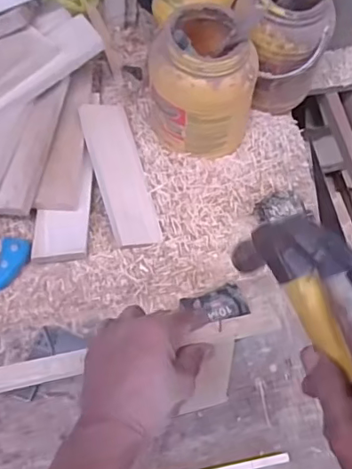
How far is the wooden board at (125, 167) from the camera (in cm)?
79.9
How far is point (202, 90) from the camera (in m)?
0.721
